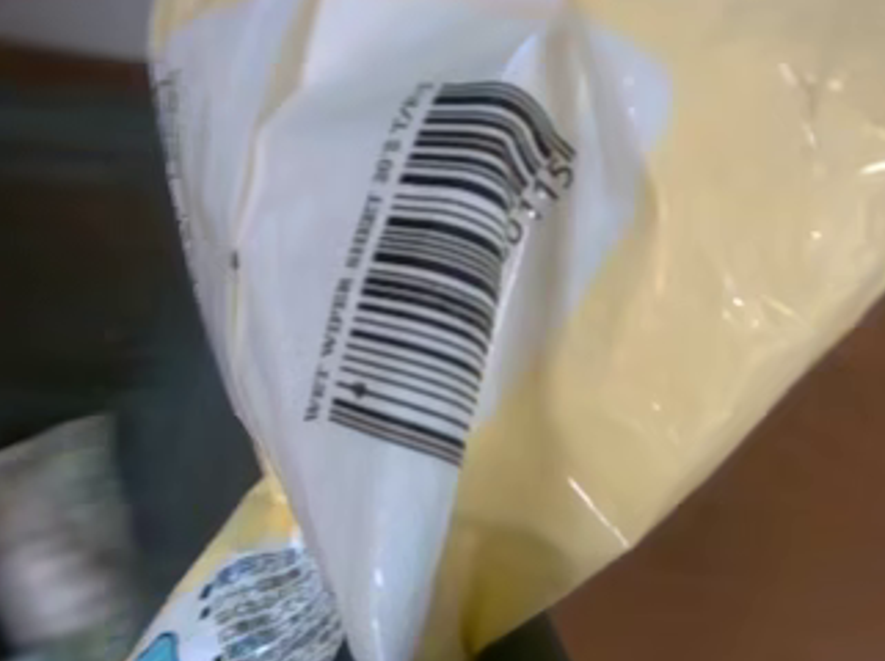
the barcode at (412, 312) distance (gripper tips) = 3.8 cm.
